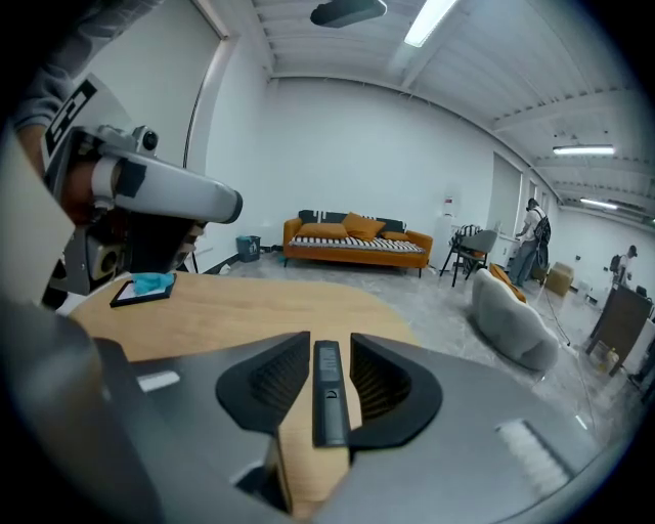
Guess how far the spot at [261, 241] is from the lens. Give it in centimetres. 218.5 centimetres
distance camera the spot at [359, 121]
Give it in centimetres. 173.1 centimetres
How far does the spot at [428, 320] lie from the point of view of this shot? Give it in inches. 40.3 inches
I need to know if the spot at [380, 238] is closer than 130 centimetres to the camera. no
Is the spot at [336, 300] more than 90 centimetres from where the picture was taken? no
